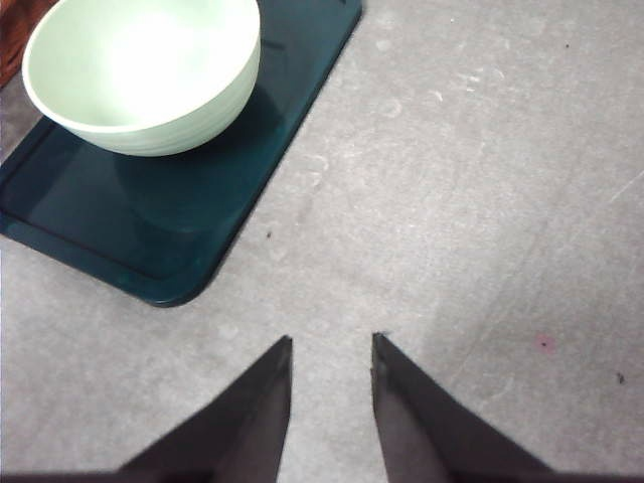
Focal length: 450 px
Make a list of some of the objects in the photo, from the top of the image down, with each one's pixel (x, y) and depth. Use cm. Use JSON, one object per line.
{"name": "light green bowl", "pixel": [143, 77], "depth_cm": 30.2}
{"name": "dark green tray", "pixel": [157, 230], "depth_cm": 26.7}

